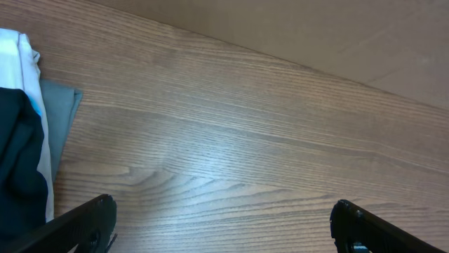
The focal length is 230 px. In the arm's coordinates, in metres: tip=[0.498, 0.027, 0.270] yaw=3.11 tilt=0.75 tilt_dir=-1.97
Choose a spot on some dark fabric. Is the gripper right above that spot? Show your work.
Dark fabric: pixel (24, 192)
Spot straight below the gripper: (166, 187)
Error right in the picture ≈ -0.145 m
Error up in the picture ≈ -0.003 m
Picture right, in the arm's axes = (cos(yaw), sin(yaw)) = (cos(3.11), sin(3.11)) = (-1.000, 0.032)
Picture up, in the arm's axes = (-sin(yaw), cos(yaw)) = (-0.032, -1.000)
Move = error right × picture right + error up × picture up = -0.145 × (-1.000, 0.032) + (-0.003) × (-0.032, -1.000) = (0.145, -0.002) m
Target = tip + move = (0.498, 0.027) + (0.145, -0.002) = (0.643, 0.025) m
Length of the move = √(0.145² + (-0.002)²) = 0.145 m
Lined up (within 0.02 m)? 0.145 ≥ 0.02, so no
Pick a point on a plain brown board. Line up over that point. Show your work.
Plain brown board: pixel (373, 41)
Spot straight below the gripper: (166, 187)
Error right in the picture ≈ 0.305 m
Error up in the picture ≈ 0.237 m
Picture right, in the arm's axes = (cos(yaw), sin(yaw)) = (cos(3.11), sin(3.11)) = (-1.000, 0.032)
Picture up, in the arm's axes = (-sin(yaw), cos(yaw)) = (-0.032, -1.000)
Move = error right × picture right + error up × picture up = 0.305 × (-1.000, 0.032) + 0.237 × (-0.032, -1.000) = (-0.313, -0.227) m
Target = tip + move = (0.498, 0.027) + (-0.313, -0.227) = (0.185, -0.200) m
Length of the move = √((-0.313)² + (-0.227)²) = 0.387 m
Lined up before the move (within 0.02 m)? 0.387 ≥ 0.02, so no
